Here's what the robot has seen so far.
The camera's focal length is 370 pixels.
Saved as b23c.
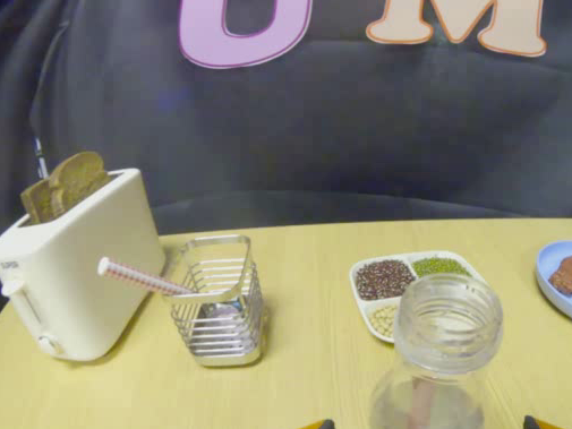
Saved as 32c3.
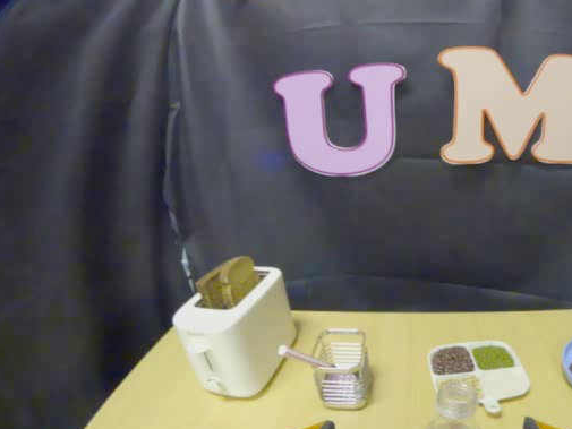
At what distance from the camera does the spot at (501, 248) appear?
74.0 cm
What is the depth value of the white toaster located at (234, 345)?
49.9 cm
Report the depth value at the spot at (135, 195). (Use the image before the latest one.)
42.2 cm
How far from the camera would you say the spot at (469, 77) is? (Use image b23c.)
59.0 cm
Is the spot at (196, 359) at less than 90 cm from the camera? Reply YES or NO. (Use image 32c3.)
YES
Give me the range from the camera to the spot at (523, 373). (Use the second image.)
42.4 cm
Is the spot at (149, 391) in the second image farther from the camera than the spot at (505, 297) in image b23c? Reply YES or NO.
YES
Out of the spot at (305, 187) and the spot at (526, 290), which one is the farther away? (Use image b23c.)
the spot at (305, 187)
